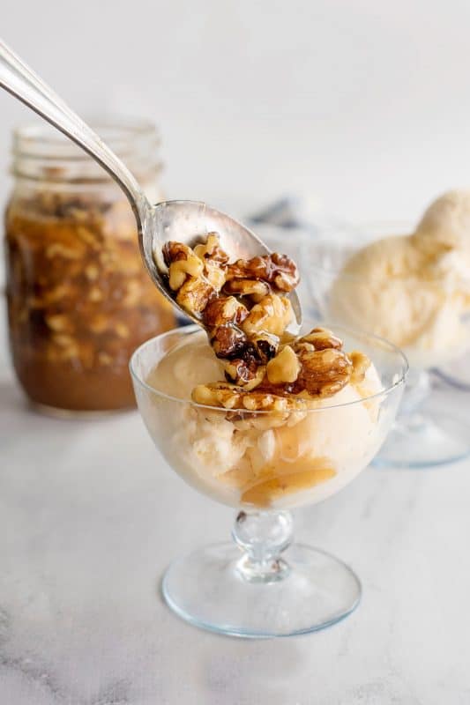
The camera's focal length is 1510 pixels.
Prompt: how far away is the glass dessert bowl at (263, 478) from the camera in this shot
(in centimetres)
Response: 48.4 centimetres

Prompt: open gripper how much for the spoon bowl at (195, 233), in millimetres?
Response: 38 millimetres

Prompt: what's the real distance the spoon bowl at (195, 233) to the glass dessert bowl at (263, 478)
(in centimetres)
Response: 9.7 centimetres

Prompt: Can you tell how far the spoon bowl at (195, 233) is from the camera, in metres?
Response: 0.530 metres

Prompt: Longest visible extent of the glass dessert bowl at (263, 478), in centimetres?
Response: 10.2 centimetres

